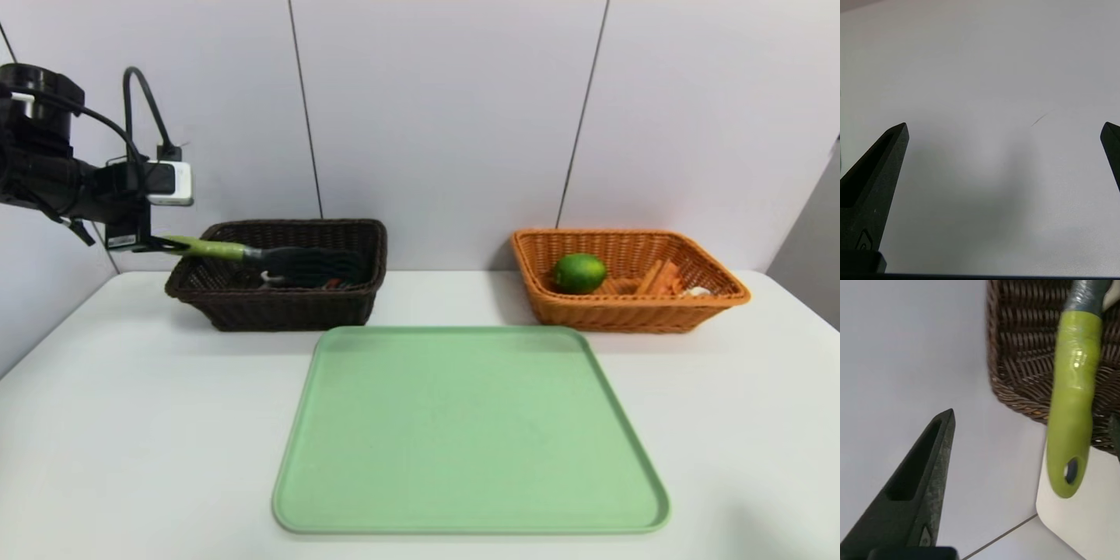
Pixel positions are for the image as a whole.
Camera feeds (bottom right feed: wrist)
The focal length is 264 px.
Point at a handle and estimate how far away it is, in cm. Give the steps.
Position in the image: (1073, 403)
Edges: (1051, 402), (1091, 406)
Apparent size = √((1091 − 1051)² + (406 − 402)²) = 40 px
True size ≈ 2.7 cm
Depth = focal length × true size / apparent size = 264 × 2.7 / 40 = 17.8 cm
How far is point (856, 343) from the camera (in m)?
0.188
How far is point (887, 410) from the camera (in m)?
0.216
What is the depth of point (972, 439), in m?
0.282
